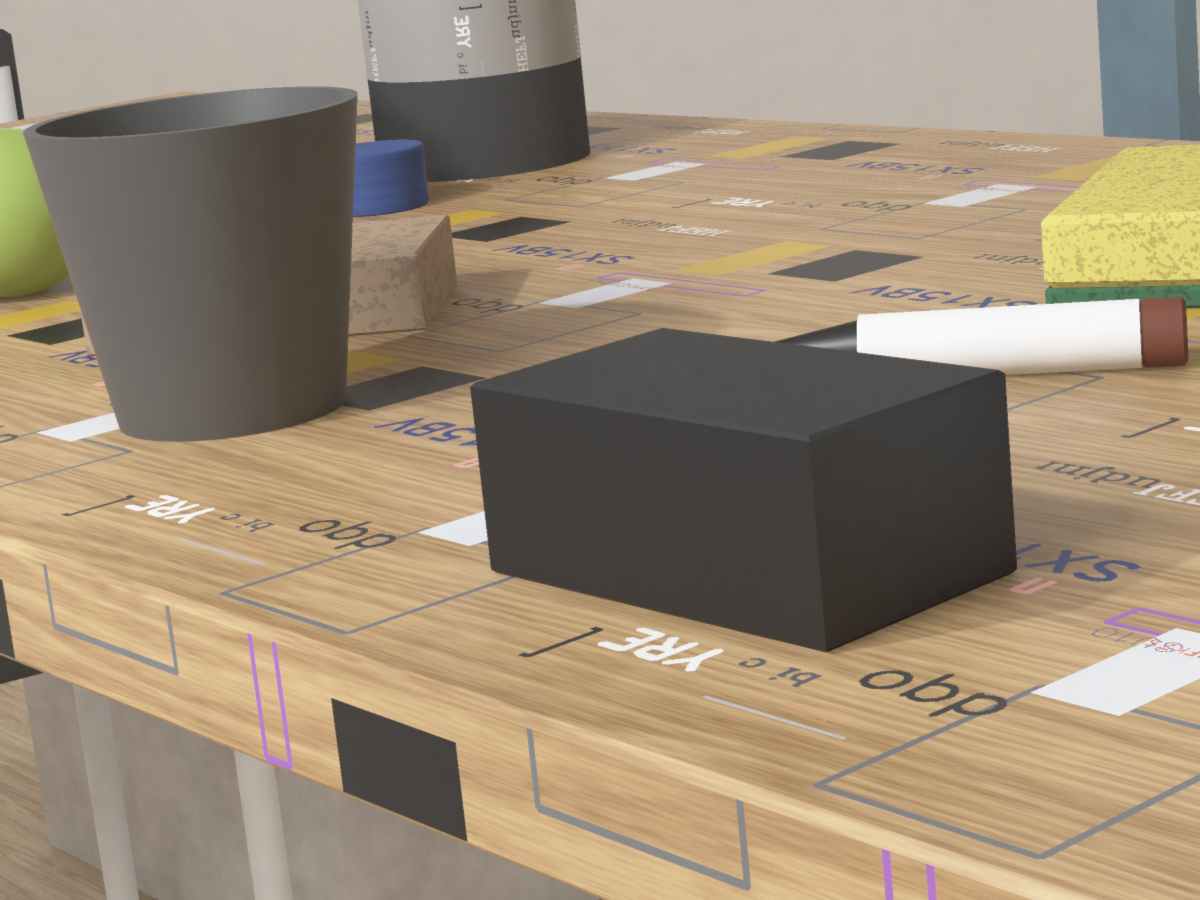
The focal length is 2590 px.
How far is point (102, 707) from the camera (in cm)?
227.1
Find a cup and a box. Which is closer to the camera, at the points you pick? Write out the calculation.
Cup: pixel (209, 254), depth ≈ 62.3 cm
Box: pixel (749, 482), depth ≈ 44.7 cm
Depths: 44.7 < 62.3
Answer: box
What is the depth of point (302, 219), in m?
0.631
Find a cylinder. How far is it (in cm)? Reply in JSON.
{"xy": [389, 177], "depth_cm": 96.1}
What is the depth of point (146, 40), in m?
3.564
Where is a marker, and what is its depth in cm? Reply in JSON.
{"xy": [1023, 336], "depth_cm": 61.5}
